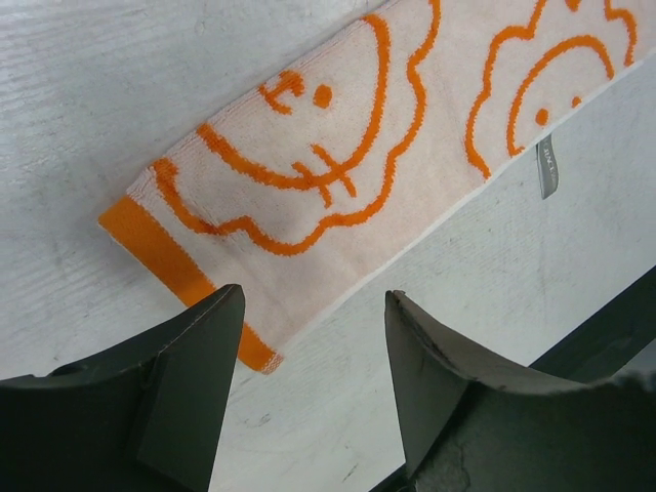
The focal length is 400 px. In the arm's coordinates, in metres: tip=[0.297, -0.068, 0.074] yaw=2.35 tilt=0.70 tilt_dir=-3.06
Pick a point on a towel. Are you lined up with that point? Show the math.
Towel: pixel (338, 134)
Where the gripper would land if lowered straight down: (258, 245)
Gap right in the picture ≈ 0.044 m
Gap up in the picture ≈ 0.051 m
Picture right, in the arm's axes = (cos(yaw), sin(yaw)) = (cos(2.35), sin(2.35)) = (-0.703, 0.711)
Picture up, in the arm's axes = (-sin(yaw), cos(yaw)) = (-0.711, -0.703)
Move = gap right × picture right + gap up × picture up = 0.044 × (-0.703, 0.711) + 0.051 × (-0.711, -0.703) = (-0.067, -0.005) m
New position = tip + move = (0.297, -0.068) + (-0.067, -0.005) = (0.230, -0.073) m
Length of the move = √((-0.067)² + (-0.005)²) = 0.067 m
Lined up (within 0.02 m)? 0.067 ≥ 0.02, so no
